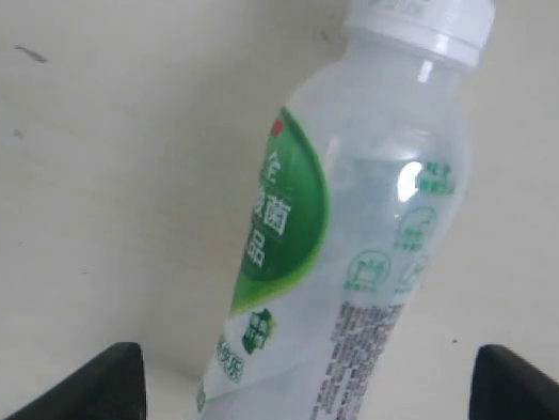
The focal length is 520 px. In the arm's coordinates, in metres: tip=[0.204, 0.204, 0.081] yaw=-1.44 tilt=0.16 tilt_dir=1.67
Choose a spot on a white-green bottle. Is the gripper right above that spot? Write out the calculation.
White-green bottle: at (363, 267)
Going straight down, the gripper lands at: (329, 313)
Offset right in the picture ≈ 0.009 m
Offset up in the picture ≈ 0.014 m
Picture right, in the arm's axes = (cos(yaw), sin(yaw)) = (cos(-1.44), sin(-1.44)) = (0.130, -0.991)
Picture up, in the arm's axes = (-sin(yaw), cos(yaw)) = (0.991, 0.130)
Move = offset right · picture right + offset up · picture up = 0.009 · (0.130, -0.991) + 0.014 · (0.991, 0.130) = (0.015, -0.007) m
Target = tip + move = (0.204, 0.204) + (0.015, -0.007) = (0.219, 0.197) m
Distance to move = √(0.015² + (-0.007)²) = 0.017 m
Lined up (within 0.02 m)? 0.017 < 0.02, so yes
